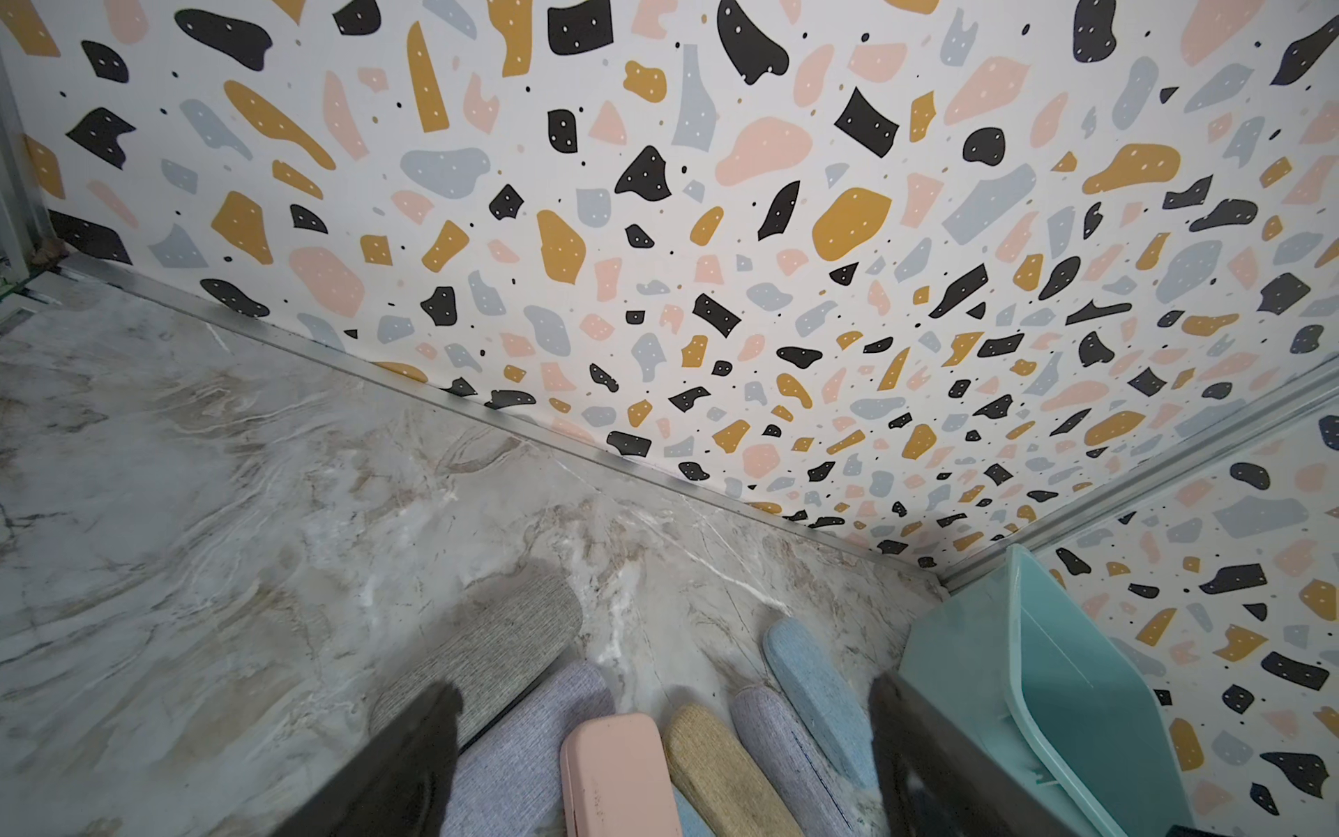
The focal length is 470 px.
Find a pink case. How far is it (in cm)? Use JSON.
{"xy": [611, 757], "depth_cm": 30.8}
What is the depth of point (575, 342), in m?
0.470
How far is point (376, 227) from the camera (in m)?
0.378
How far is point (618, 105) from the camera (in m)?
0.333
